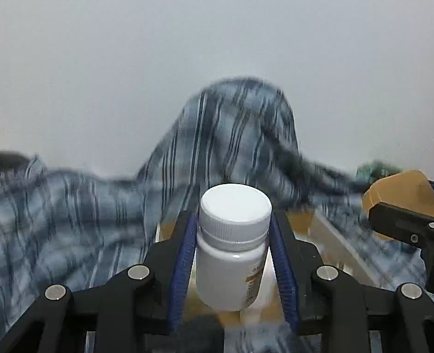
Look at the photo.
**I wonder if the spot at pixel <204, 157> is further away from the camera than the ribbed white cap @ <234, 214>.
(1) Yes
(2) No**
(1)

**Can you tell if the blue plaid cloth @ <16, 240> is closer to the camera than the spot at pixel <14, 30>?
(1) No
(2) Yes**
(2)

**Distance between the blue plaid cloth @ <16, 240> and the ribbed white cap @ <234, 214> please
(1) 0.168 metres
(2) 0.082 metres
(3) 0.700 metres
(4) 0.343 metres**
(4)

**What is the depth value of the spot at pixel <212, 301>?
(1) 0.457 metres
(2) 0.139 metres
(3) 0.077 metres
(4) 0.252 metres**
(2)

